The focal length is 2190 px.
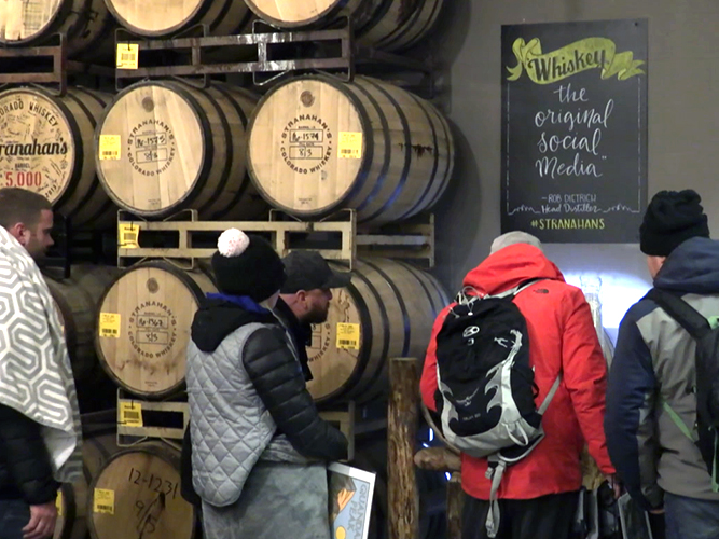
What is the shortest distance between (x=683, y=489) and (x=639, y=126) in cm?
491

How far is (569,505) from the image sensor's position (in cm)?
765

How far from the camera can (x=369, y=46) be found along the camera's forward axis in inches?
419

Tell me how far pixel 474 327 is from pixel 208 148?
3.00 m

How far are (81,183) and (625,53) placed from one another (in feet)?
9.52

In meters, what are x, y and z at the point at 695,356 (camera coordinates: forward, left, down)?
(6.52, -1.00, 0.26)

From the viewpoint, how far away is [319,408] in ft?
33.3

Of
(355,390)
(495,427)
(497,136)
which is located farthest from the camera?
(497,136)

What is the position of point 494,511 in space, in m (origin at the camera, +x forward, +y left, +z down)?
(7.57, -0.47, 0.84)

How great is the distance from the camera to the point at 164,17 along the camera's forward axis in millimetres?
10638

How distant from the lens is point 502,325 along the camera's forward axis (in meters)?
7.41

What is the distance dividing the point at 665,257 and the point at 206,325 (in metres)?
1.54

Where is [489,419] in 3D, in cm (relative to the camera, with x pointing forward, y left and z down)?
(728, -43, 50)

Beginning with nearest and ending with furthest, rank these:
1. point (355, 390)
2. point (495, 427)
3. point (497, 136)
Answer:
point (495, 427), point (355, 390), point (497, 136)

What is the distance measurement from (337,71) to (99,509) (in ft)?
7.93

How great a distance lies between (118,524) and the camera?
34.6ft

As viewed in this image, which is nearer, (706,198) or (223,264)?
(223,264)

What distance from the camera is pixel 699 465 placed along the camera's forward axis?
665cm

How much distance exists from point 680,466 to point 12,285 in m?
2.25

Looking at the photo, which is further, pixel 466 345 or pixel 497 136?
pixel 497 136

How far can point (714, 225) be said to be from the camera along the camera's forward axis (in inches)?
435

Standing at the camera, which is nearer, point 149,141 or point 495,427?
point 495,427

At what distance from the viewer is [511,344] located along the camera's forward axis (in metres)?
7.34
